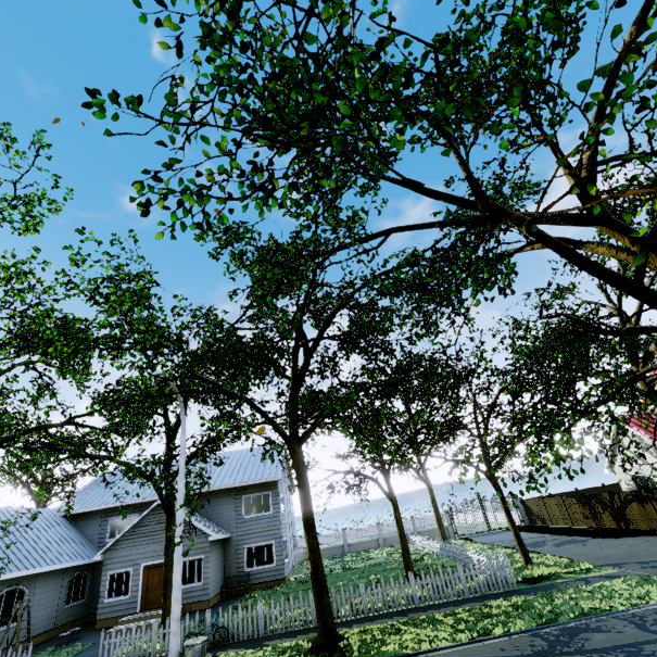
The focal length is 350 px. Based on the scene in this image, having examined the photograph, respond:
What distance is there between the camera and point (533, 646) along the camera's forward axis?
28.9 ft

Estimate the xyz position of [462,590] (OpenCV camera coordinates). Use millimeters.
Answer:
(5572, 10936, 14486)

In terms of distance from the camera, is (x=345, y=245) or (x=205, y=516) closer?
(x=345, y=245)

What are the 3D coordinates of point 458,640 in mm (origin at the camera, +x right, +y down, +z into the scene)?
(3661, 8771, 9750)

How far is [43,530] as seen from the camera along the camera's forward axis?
67.3ft

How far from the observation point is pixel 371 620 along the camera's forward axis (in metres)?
12.6

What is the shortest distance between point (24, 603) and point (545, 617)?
22.8 m

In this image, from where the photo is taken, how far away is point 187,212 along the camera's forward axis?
328cm

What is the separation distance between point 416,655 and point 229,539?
1683 cm

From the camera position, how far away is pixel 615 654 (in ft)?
25.5

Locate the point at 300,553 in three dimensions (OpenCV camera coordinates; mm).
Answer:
(-2648, 20898, 32212)

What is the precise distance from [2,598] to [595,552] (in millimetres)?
28759

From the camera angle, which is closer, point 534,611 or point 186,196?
point 186,196

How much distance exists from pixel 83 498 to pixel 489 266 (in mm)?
30613

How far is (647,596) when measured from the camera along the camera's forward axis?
34.7 ft

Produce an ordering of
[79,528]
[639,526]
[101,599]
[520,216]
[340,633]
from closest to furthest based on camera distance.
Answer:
[520,216]
[340,633]
[101,599]
[639,526]
[79,528]

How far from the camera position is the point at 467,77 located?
251cm

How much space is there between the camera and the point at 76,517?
23.5 meters

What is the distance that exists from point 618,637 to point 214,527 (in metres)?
20.3

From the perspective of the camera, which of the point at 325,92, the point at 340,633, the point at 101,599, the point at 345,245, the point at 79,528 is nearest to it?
the point at 325,92

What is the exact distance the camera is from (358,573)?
2158 cm

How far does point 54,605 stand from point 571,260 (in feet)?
91.3

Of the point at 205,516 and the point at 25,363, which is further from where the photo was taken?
the point at 205,516
